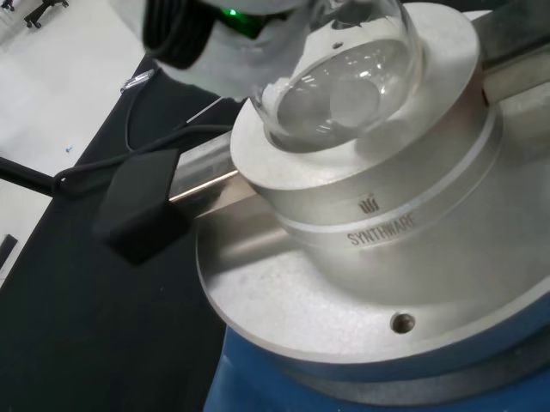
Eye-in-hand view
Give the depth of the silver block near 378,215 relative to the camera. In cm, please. 13.6 cm
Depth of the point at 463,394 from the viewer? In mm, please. 134 mm
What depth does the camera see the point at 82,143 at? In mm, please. 2879 mm
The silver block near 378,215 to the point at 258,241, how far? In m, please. 0.048 m
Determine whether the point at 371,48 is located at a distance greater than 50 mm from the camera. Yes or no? Yes
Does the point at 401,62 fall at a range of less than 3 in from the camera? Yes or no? No
